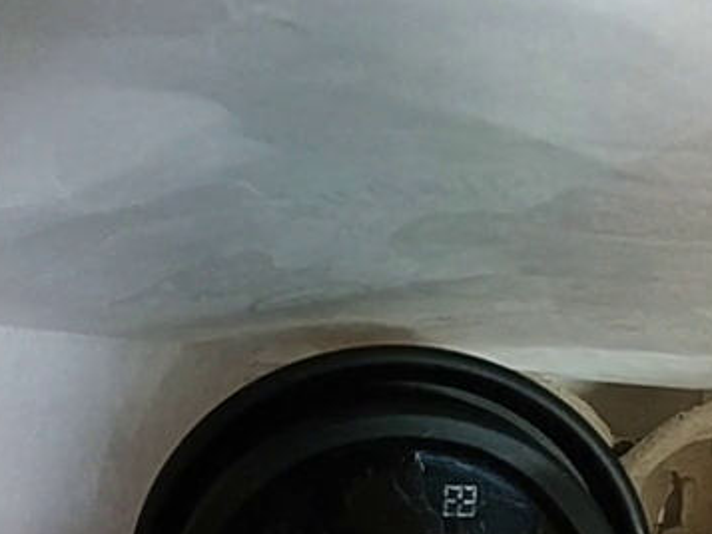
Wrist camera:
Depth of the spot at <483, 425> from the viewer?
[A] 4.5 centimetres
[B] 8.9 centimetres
[B]

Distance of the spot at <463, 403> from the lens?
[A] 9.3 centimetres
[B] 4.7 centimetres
[A]

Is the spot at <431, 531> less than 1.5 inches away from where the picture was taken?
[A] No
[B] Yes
[A]

